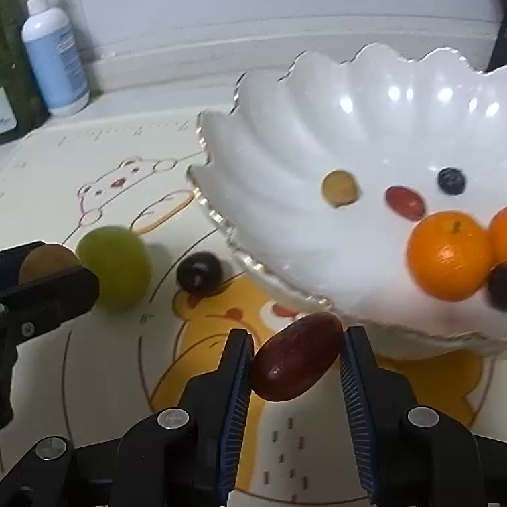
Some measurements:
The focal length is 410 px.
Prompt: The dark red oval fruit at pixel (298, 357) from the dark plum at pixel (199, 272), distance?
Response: about 0.124 metres

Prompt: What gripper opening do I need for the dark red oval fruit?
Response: about 0.018 metres

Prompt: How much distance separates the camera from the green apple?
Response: about 0.208 metres

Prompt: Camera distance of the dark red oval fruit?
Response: about 0.111 metres

